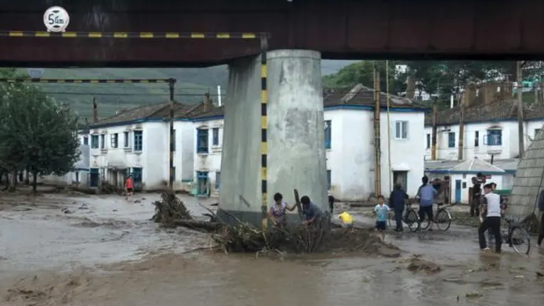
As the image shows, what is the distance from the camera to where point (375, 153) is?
146 ft

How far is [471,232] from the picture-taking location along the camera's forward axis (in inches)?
860

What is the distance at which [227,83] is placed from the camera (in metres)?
19.7

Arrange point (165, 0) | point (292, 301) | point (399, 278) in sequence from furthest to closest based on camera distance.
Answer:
point (165, 0)
point (399, 278)
point (292, 301)

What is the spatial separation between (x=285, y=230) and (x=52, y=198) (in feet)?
112

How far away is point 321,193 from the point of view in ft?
58.1

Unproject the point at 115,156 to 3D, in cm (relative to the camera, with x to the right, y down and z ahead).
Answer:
(-1494, 37, 6814)

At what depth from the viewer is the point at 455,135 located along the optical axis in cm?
5674

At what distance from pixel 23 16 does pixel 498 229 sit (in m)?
12.3

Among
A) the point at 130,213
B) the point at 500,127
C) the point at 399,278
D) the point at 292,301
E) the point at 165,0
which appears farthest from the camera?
the point at 500,127

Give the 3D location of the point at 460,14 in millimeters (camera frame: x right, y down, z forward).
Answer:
(4786, -3524, 18171)

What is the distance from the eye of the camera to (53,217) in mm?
28898

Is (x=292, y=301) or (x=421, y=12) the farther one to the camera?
(x=421, y=12)

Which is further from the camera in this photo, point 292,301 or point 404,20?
point 404,20

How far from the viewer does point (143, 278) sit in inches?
486

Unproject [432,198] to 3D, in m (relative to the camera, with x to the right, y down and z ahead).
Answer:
(4.81, 1.37, 21.38)

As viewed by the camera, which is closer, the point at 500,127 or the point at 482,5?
the point at 482,5

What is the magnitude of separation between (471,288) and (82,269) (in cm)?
717

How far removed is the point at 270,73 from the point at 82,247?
6392 millimetres

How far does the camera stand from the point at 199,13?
1806 centimetres

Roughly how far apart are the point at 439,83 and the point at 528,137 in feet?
94.6

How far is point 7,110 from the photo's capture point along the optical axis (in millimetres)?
50850

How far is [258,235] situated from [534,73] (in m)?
55.4
